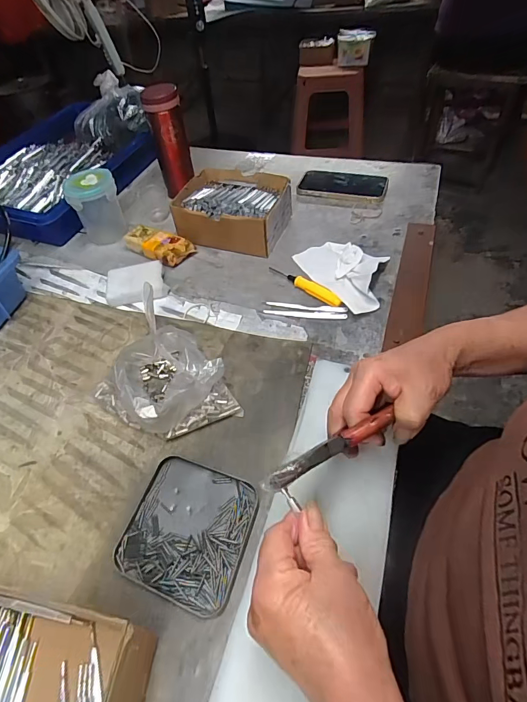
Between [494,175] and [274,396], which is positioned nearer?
[274,396]

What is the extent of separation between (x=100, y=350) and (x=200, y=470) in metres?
0.208

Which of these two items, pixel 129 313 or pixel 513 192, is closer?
pixel 129 313

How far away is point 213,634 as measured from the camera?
321 millimetres

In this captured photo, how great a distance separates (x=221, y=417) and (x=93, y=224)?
414mm

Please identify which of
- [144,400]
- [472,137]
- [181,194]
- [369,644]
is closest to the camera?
[369,644]

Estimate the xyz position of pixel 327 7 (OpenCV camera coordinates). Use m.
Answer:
(0.242, -1.313, 1.358)

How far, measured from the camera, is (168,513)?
0.372 metres

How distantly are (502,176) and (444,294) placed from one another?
1.814ft

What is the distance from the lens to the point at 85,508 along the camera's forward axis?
379 millimetres

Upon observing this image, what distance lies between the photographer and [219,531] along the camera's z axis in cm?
35.8

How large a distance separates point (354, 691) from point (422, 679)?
0.451ft

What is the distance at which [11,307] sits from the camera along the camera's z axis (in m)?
0.515

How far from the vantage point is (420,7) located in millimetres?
1288

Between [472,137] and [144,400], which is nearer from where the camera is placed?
[144,400]

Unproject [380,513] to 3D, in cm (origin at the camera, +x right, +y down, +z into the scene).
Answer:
(9.2, 12.8, 35.6)

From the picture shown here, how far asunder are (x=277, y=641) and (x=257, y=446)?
0.599 feet

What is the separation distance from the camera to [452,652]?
0.297 meters

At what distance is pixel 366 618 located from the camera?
0.242m

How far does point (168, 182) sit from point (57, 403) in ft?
1.612

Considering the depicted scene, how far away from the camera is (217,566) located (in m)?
0.343

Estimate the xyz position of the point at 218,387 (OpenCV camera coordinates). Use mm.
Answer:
(-51, 35, 428)

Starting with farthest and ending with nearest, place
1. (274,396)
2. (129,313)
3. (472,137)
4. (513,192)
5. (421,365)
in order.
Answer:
(472,137), (513,192), (129,313), (274,396), (421,365)
